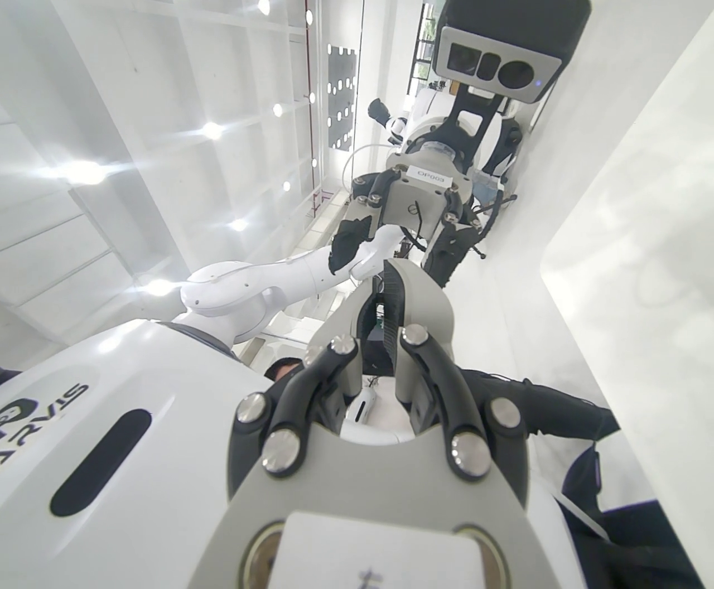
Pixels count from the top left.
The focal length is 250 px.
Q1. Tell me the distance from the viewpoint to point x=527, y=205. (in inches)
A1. 81.2 inches

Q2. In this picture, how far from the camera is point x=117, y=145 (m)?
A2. 3.104 metres

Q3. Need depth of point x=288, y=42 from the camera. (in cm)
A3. 487.2 centimetres

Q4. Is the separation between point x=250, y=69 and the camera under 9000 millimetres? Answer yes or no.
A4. Yes

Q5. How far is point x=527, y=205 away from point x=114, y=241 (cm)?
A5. 489.8 centimetres

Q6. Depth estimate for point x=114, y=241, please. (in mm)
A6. 3291 millimetres

